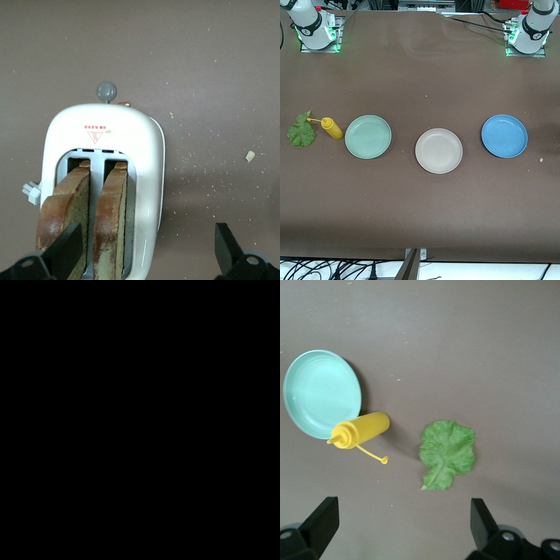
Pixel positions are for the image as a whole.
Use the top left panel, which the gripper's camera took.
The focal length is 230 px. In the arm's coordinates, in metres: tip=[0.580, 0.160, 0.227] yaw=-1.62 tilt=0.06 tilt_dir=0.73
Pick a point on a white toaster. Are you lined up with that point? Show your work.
White toaster: at (144, 157)
Going straight down, the gripper lands at: (158, 193)
Offset right in the picture ≈ -0.013 m
Offset up in the picture ≈ 0.043 m
Picture right, in the arm's axes = (cos(yaw), sin(yaw)) = (cos(-1.62), sin(-1.62)) = (-0.049, -0.999)
Picture up, in the arm's axes = (-sin(yaw), cos(yaw)) = (0.999, -0.049)
Move = offset right · picture right + offset up · picture up = -0.013 · (-0.049, -0.999) + 0.043 · (0.999, -0.049) = (0.044, 0.011) m
New position = tip + move = (0.580, 0.160) + (0.044, 0.011) = (0.624, 0.171) m
Length of the move = √(0.044² + 0.011²) = 0.045 m
Lined up (within 0.02 m)? 0.045 ≥ 0.02, so no
